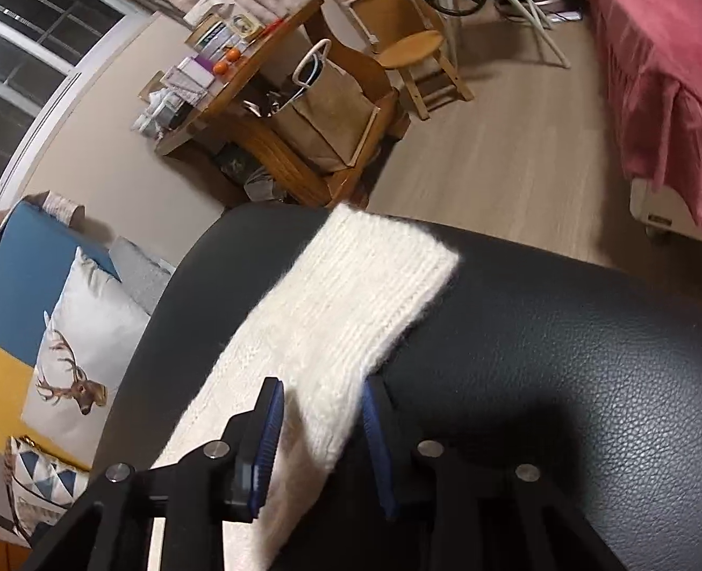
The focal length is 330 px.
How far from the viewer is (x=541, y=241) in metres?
0.617

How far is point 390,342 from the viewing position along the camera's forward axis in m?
0.123

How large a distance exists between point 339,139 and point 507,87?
23.74 inches

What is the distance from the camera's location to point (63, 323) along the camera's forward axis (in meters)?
0.539

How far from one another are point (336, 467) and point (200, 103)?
82.2 cm

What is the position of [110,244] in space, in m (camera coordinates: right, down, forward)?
(-0.798, -0.146, 0.881)

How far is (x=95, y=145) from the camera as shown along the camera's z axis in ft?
2.526

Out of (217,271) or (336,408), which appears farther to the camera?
(217,271)

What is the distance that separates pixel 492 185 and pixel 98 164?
1.190 m

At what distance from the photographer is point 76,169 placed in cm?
74.5

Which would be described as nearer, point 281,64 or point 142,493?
point 142,493

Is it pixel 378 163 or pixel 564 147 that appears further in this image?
pixel 378 163

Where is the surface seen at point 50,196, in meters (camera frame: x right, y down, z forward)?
(-0.880, -0.282, 0.642)

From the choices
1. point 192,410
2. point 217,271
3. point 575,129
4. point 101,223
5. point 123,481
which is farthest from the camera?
point 101,223

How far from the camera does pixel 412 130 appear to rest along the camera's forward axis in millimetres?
1012

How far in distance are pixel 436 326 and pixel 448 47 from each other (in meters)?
1.185

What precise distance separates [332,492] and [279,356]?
0.069m

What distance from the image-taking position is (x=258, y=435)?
8.0cm

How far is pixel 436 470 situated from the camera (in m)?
0.066

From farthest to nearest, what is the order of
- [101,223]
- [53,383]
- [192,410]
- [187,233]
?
[187,233] > [101,223] > [53,383] > [192,410]

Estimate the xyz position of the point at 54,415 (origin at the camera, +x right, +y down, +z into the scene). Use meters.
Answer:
(-0.711, 0.312, 0.504)

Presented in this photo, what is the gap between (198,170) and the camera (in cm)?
103.1
